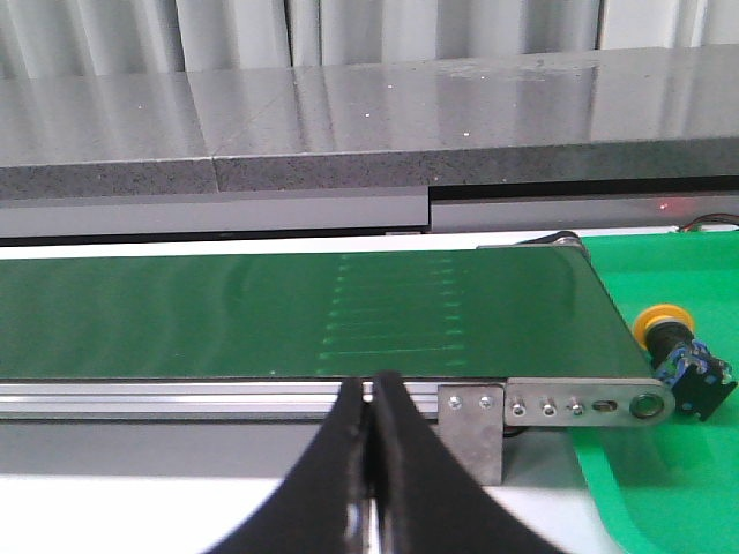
Of the surface at (x=178, y=164) and the surface at (x=343, y=36), the one farther from the camera is the surface at (x=343, y=36).
Out of the surface at (x=537, y=394) and the surface at (x=544, y=284), the one further from the camera is the surface at (x=544, y=284).
Relative to the camera, the surface at (x=553, y=171) sits at a depth of 0.555 m.
The distance separating the surface at (x=575, y=476) and the surface at (x=537, y=394) is roughly 0.070 m.
The camera sees the surface at (x=59, y=524) at a depth of 0.317 m.
Taking depth into account, the surface at (x=544, y=284) and the surface at (x=59, y=524) are 0.317 m apart.
